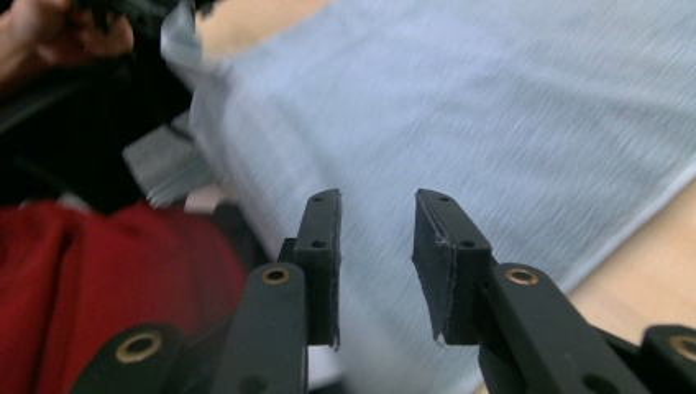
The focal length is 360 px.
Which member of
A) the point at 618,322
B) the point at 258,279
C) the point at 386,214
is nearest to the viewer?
the point at 258,279

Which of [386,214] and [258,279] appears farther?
[386,214]

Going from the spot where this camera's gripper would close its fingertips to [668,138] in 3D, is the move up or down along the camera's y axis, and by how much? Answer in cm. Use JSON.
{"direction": "up", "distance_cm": 3.7}

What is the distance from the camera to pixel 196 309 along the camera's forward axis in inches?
8.58

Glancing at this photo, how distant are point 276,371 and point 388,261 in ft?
0.488

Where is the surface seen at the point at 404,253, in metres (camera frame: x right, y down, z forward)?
(0.031, 0.031, 0.195)

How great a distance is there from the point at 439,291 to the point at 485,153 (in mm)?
156

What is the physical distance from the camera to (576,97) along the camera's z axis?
0.221 meters

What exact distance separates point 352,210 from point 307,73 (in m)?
0.158

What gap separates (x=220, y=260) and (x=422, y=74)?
20.2cm

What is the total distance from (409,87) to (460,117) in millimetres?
52

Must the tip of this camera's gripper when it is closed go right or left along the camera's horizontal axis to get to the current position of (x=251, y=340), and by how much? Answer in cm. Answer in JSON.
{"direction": "left", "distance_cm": 2.3}

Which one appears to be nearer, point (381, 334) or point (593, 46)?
point (381, 334)

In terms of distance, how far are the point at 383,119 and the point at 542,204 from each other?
121mm

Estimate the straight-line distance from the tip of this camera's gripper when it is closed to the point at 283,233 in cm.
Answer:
11.4

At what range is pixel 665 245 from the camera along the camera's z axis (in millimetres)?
163

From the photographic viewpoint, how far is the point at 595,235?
16.9 centimetres

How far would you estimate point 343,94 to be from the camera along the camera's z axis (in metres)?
0.286

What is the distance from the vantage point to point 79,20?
0.310 metres

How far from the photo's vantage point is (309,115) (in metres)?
0.280

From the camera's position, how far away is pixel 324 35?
34.4 cm

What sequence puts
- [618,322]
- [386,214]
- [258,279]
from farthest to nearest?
1. [386,214]
2. [618,322]
3. [258,279]

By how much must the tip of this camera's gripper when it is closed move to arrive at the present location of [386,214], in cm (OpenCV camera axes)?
(1.4, 0.4, 9.9)

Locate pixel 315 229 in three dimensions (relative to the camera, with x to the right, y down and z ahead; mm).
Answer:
(-7, 8, 85)

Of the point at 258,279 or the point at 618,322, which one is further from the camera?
the point at 618,322

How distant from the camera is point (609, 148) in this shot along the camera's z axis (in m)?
0.194

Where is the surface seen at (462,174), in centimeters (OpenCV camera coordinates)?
(6.9, -1.3, 21.4)
